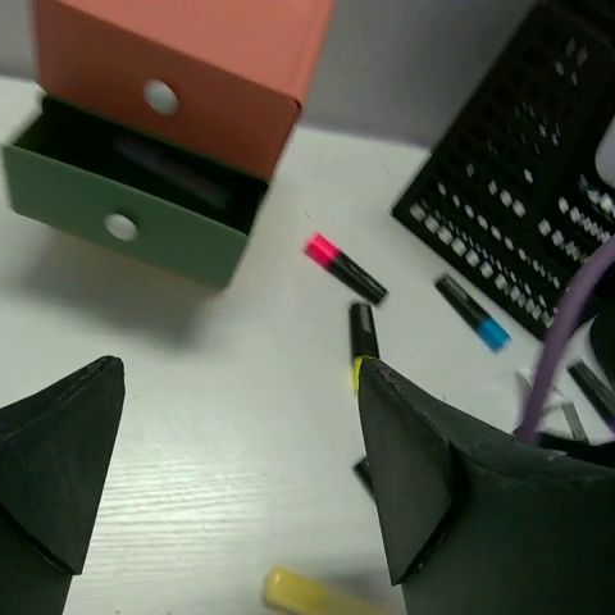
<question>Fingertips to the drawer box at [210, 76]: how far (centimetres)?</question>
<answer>About 25 centimetres.</answer>
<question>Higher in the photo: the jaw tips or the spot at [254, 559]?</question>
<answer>The jaw tips.</answer>
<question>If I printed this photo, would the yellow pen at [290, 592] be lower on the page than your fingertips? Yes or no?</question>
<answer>Yes.</answer>
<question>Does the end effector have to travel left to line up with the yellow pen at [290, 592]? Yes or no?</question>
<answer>No.</answer>
